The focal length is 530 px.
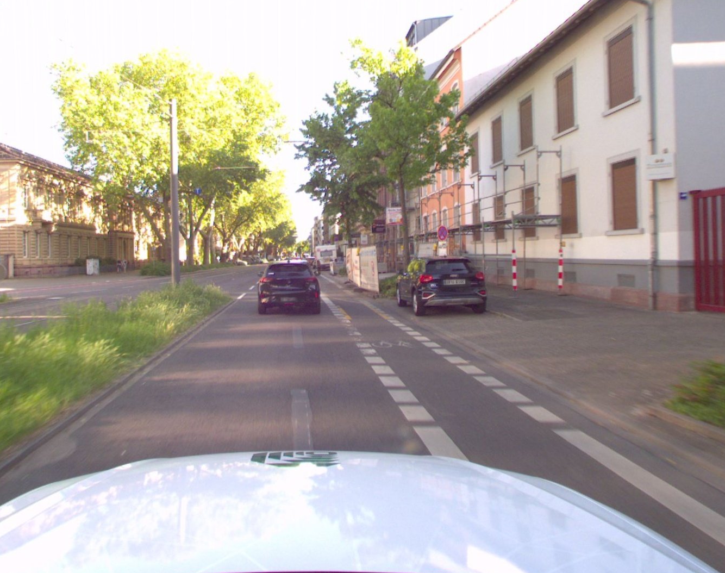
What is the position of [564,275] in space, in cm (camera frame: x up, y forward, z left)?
(38, 1704, -595)

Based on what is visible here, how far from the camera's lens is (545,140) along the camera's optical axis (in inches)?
736

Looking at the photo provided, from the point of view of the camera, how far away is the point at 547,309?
549 inches

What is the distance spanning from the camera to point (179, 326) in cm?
1016

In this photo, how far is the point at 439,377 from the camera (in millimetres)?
6944

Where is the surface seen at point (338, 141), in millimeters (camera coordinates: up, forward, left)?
(5986, 21771, 1127)

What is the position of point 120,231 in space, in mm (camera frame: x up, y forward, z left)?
(6993, 64325, 31589)

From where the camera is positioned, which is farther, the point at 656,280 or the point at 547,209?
the point at 547,209

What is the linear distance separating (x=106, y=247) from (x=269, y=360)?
63236mm

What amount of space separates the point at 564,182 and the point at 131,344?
47.6 ft

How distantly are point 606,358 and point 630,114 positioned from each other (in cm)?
859

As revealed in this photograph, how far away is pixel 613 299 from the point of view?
50.3 feet

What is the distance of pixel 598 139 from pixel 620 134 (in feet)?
3.40

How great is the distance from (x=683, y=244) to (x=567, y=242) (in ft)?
15.9

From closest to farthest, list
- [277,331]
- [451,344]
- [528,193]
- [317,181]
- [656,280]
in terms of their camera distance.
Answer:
[451,344], [277,331], [656,280], [528,193], [317,181]

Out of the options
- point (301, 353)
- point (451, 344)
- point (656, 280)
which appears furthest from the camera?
point (656, 280)

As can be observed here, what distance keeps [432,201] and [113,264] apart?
133 ft

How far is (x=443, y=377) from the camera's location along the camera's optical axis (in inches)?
275

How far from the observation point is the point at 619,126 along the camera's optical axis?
14.6 meters

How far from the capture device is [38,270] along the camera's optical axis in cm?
4480

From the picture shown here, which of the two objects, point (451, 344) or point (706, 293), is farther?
point (706, 293)

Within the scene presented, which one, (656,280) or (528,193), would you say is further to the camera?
(528,193)

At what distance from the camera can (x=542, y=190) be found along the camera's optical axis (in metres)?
19.1
